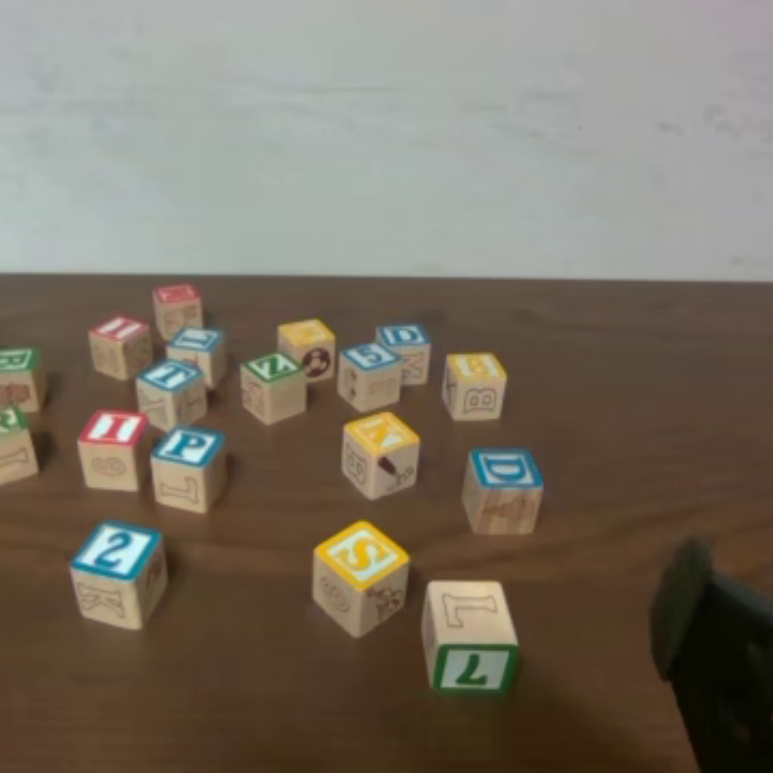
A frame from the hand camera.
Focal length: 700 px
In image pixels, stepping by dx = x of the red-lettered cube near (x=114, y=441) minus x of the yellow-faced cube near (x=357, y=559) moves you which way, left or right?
left
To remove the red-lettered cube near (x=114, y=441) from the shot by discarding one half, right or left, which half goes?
left
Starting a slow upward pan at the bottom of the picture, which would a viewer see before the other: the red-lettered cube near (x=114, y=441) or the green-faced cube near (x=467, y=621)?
the green-faced cube
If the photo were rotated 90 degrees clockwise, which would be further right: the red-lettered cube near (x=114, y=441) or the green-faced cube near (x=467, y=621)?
the red-lettered cube
